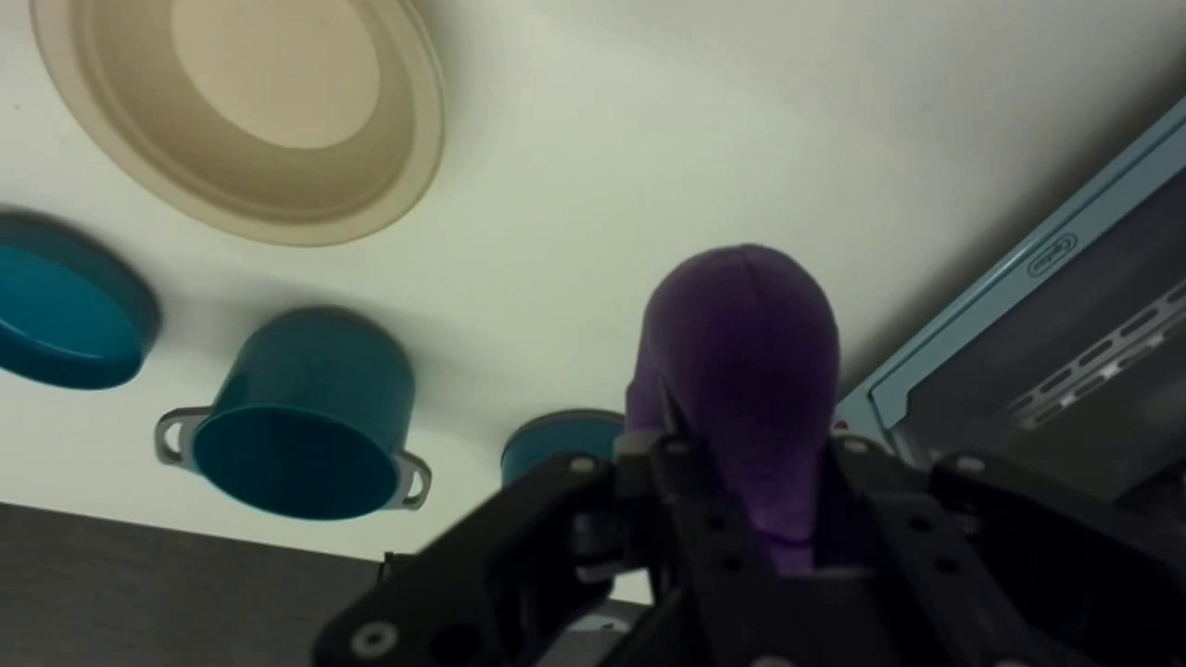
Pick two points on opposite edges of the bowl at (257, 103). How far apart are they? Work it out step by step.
Actual size ≈ 15.4 cm
Edges: (80, 122), (443, 122)
Apparent size = 443 - 80 = 363 px
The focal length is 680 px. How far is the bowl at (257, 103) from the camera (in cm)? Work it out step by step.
Distance = focal length × actual size / apparent size = 680 × 15.4 / 363 = 28.8 cm
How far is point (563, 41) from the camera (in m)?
0.299
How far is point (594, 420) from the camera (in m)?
0.476
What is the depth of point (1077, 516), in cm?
10.5
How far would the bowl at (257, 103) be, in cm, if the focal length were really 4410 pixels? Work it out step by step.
Distance = focal length × actual size / apparent size = 4410 × 15.4 / 363 = 187.1 cm
